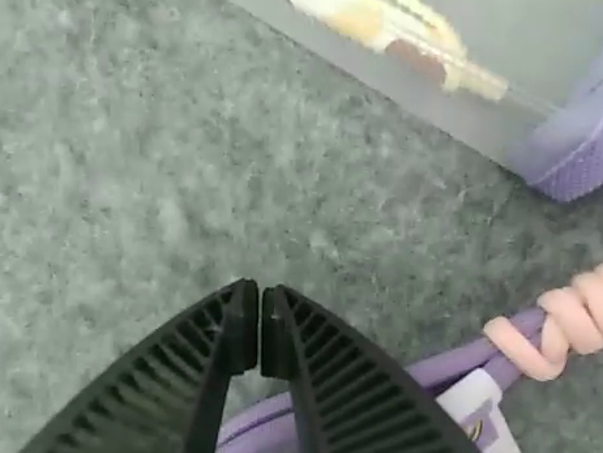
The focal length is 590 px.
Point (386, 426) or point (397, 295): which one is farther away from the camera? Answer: Point (397, 295)
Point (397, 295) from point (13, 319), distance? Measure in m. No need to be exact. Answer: 0.09 metres
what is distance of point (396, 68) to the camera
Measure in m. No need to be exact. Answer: 0.14 metres
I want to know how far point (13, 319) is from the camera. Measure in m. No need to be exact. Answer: 0.14 metres
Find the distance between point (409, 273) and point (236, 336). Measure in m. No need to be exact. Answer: 0.04 metres
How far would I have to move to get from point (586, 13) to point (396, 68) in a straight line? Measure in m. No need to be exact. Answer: 0.05 metres
